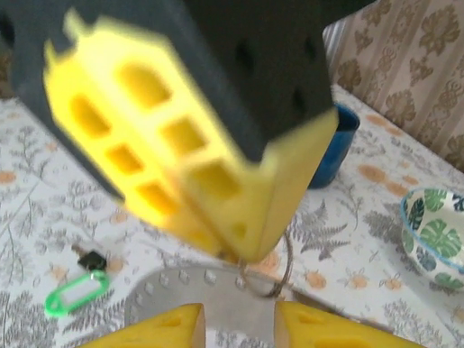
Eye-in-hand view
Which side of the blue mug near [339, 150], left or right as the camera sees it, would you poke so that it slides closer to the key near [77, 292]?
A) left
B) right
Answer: B)
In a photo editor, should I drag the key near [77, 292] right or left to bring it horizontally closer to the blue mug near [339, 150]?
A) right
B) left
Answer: A)
